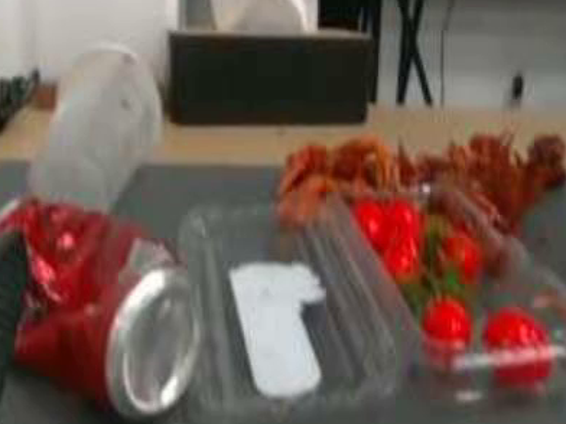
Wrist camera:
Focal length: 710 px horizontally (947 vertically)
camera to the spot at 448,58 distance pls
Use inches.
~116.7 inches
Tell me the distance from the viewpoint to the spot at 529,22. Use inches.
~116.3 inches
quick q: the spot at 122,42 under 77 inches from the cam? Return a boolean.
true
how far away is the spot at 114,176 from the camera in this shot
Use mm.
~506 millimetres
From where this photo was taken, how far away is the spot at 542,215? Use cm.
~59.6 centimetres
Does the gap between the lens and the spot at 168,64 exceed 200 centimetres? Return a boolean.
false
